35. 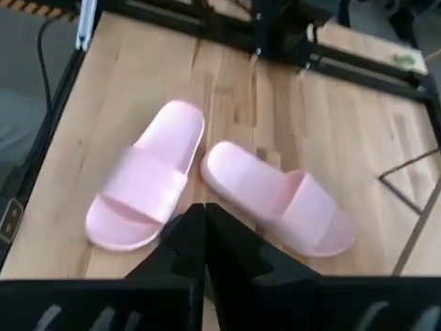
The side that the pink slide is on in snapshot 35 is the left.
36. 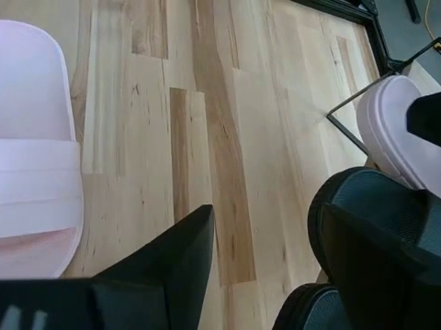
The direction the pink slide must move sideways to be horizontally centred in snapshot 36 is left.
